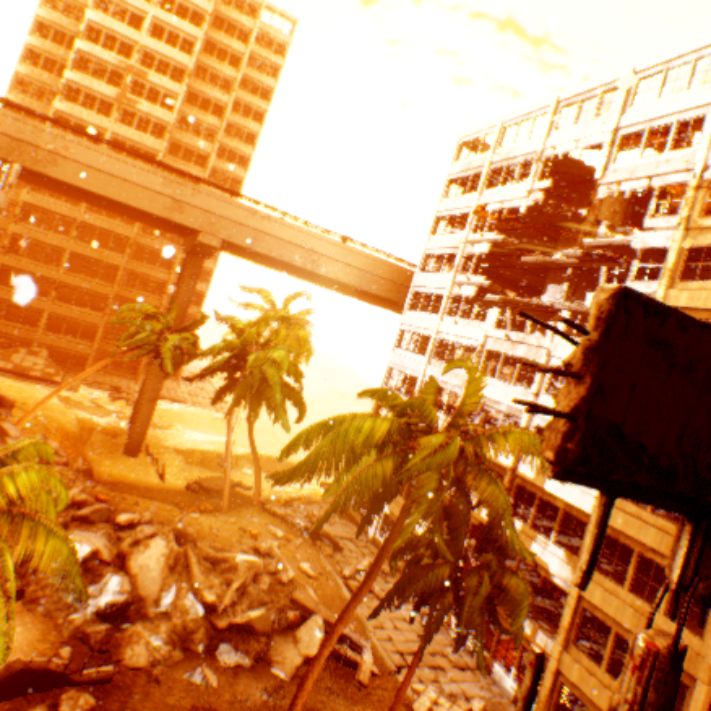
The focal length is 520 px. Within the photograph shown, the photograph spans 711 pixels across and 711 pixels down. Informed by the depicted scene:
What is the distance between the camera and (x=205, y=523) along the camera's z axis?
2756cm

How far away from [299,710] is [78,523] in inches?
491

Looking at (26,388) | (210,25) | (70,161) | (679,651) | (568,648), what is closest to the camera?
(679,651)

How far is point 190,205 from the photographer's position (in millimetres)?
34674

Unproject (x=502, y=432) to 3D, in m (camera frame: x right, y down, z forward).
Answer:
(4.14, 2.07, 15.24)

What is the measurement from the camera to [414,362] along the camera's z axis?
36.6m

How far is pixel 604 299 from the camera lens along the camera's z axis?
191cm

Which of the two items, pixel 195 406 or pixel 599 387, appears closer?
pixel 599 387

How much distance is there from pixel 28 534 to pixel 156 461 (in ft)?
96.3

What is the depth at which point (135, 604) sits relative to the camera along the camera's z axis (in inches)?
781

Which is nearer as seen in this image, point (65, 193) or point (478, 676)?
point (478, 676)

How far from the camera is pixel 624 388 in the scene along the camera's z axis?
1984 mm

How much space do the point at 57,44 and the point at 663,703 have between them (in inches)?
2522

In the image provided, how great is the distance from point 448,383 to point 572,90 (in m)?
18.8

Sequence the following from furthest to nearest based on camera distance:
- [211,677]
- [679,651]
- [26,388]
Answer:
[26,388] → [211,677] → [679,651]

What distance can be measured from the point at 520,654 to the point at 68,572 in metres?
19.6

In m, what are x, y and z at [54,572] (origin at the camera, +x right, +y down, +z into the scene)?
(-6.90, 4.85, 12.16)

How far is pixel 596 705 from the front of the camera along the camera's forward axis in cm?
2063

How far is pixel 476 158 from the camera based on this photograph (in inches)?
1436

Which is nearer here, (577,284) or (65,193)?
(577,284)

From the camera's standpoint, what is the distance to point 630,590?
20.5m

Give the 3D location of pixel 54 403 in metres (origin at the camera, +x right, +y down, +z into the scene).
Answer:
(-22.90, 3.39, 39.10)

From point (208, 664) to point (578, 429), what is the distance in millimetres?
20582
